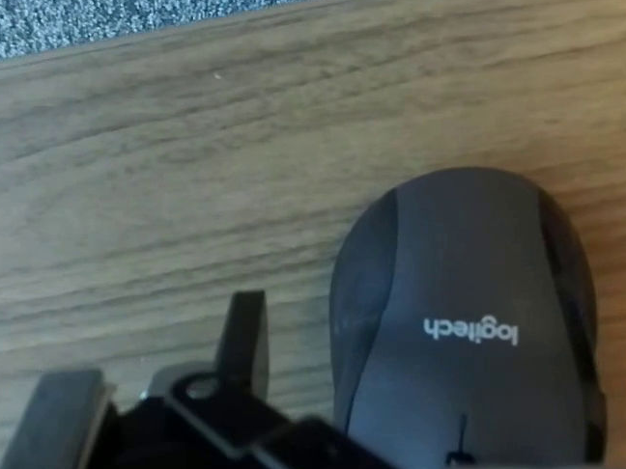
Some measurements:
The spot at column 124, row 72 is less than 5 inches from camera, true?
no
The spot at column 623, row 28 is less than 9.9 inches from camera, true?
yes
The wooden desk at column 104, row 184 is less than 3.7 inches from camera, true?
no
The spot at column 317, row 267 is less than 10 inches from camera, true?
yes
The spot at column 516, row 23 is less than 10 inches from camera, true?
yes
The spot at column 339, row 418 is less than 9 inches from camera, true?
yes
